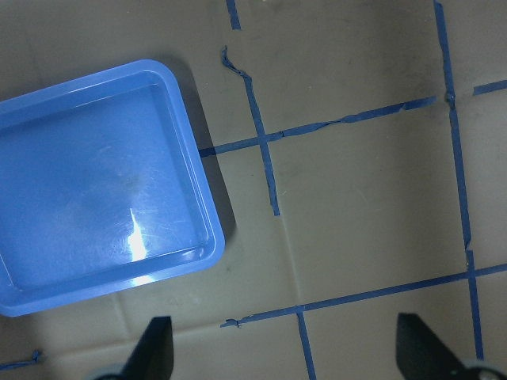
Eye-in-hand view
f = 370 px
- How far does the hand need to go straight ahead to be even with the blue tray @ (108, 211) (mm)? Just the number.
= 329
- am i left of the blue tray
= no
